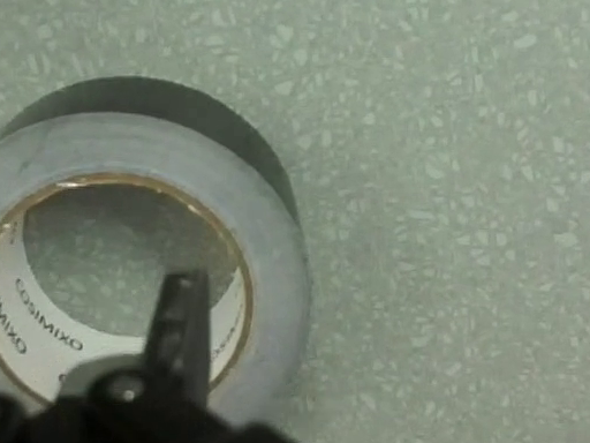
Question: Need the camera-distance difference: the surface at 583,313 minus the black tape roll at pixel 100,142. Give it in inches. A rough figure will do. Return JSON.
Answer: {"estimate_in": 3}

Question: I'd like the distance from the camera to the surface at 532,315. Give it in inches. A rough figure will do. Return JSON.
Answer: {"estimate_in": 13}

Question: Estimate the distance between the camera and the surface at 240,226. Give it in inches. A rough figure will do. Return JSON.
Answer: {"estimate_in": 9}

Question: I want to know how far the surface at 99,162 is from the camera. Give it in inches. A rough figure will do. Return JSON.
Answer: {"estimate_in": 9}

Question: Kindly provide the distance between the black tape roll at pixel 100,142 and the surface at 240,226. Give it in inches. A rough figure will do. Return JSON.
Answer: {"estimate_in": 2}

